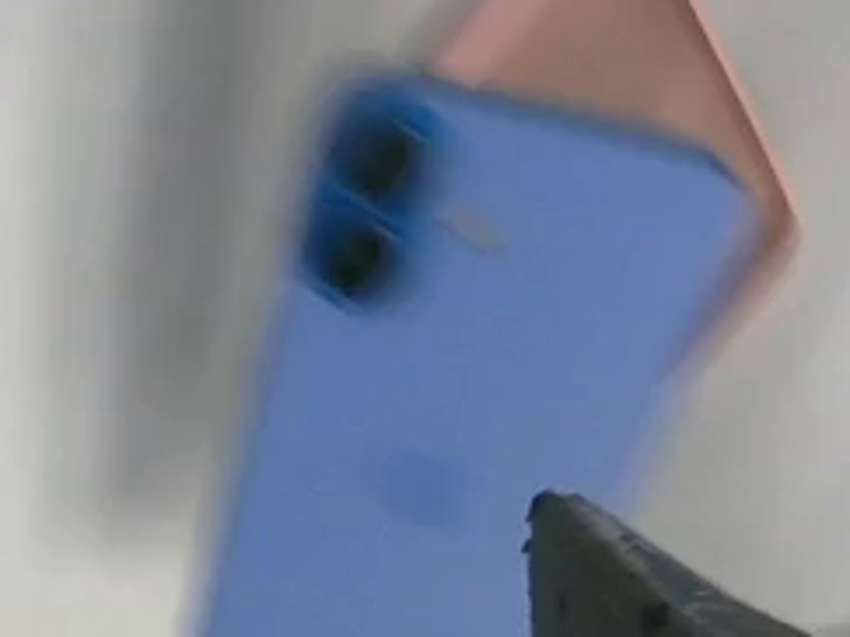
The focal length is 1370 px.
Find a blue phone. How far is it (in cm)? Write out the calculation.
Pixel: (508, 271)
Edge pixels: (259, 376), (631, 475)
Span in the image = √((631 - 259)² + (475 - 376)²) = 385 px
Physical span ≈ 6.8 cm
Depth = focal length × physical span / span in the image = 1370 × 6.8 / 385 = 24.2 cm
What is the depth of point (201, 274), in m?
0.297
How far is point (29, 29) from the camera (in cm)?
25.1
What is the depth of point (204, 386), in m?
0.312
